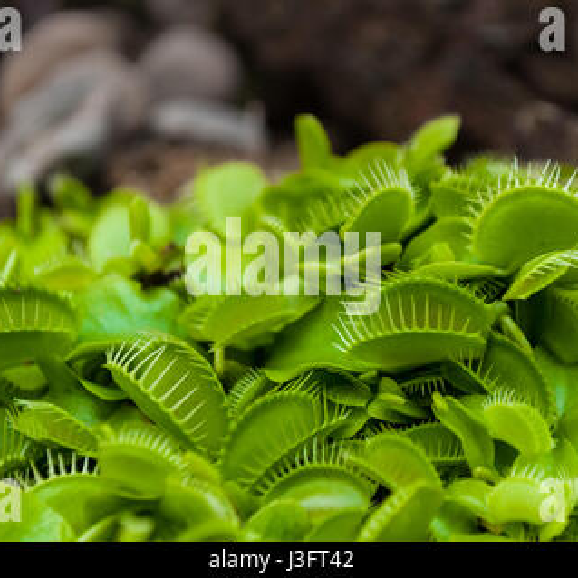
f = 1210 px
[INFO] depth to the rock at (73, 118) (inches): 14
